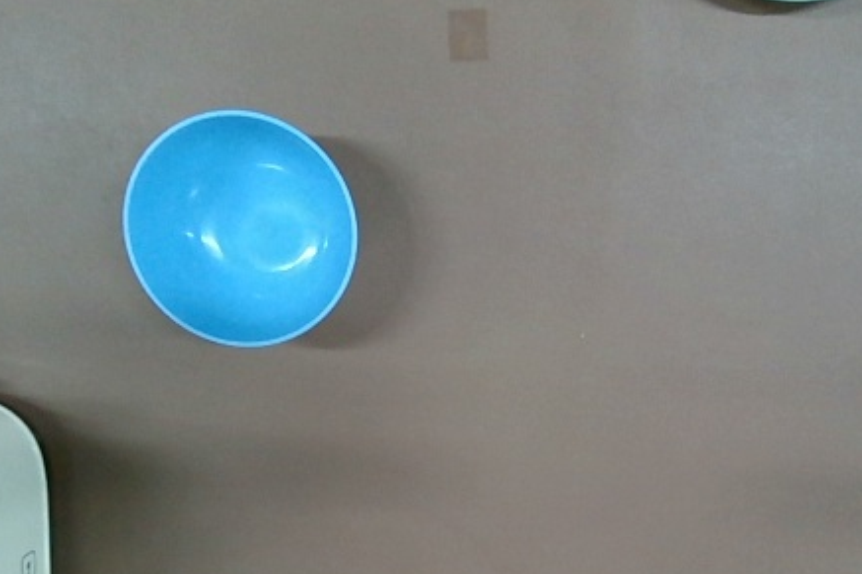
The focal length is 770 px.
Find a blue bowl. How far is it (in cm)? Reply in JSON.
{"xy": [239, 212], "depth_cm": 48.2}
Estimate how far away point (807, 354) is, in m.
0.515
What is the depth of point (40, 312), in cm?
50.2
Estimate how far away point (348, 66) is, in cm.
47.0
